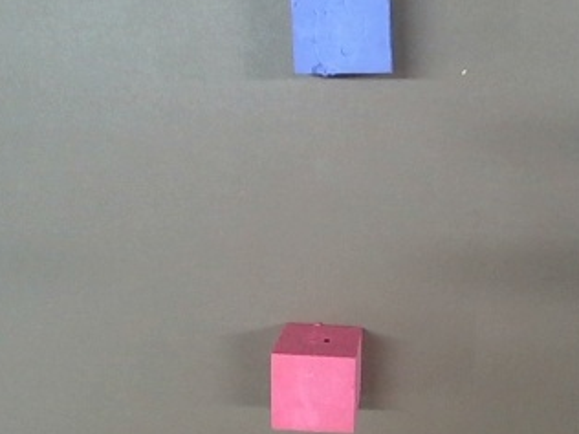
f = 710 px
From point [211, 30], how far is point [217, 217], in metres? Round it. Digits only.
0.13
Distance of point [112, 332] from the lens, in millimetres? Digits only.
581
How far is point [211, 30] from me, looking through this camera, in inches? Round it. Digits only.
20
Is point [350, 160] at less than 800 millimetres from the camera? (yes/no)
yes
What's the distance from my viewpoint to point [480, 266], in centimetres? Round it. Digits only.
52
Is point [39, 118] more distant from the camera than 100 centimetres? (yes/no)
no
